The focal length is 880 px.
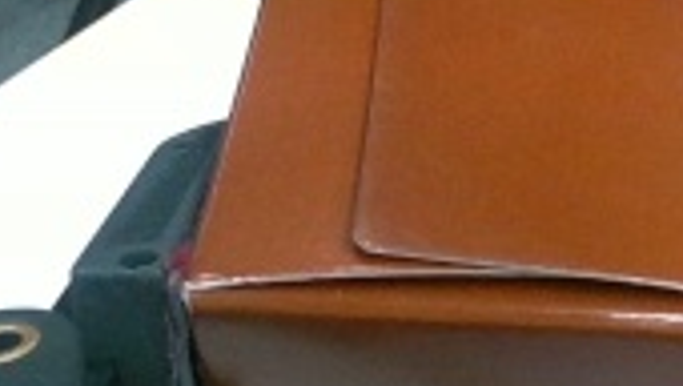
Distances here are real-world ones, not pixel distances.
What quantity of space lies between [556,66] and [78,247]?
0.289 meters

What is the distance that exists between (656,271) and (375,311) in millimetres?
23

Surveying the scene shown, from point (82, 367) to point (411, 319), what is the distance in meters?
0.026

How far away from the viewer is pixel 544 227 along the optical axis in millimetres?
74

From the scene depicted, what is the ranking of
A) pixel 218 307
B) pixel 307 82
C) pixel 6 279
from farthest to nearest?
pixel 6 279, pixel 307 82, pixel 218 307

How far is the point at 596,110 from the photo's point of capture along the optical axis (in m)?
0.086

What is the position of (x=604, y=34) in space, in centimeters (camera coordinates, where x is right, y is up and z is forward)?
(3.0, 1.8, 9.7)

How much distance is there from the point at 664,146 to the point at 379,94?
0.093 ft

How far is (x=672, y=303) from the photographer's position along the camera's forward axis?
0.227ft

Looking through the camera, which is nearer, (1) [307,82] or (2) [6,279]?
(1) [307,82]

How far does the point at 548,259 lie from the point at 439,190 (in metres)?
0.012

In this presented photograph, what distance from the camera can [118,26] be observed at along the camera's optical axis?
1.593 feet

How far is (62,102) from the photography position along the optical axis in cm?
43.5

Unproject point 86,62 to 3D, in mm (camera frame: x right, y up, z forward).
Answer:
(-133, 69, 460)

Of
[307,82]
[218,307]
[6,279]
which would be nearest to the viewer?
[218,307]

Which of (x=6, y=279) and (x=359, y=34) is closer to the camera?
(x=359, y=34)

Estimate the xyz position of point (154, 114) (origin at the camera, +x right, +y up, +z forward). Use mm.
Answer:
(-89, 38, 420)

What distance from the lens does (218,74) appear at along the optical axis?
43.6 cm

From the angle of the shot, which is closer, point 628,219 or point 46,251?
point 628,219

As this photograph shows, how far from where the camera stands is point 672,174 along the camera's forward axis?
8.0 centimetres

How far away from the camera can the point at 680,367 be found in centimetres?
7.1

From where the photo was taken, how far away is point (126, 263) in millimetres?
78
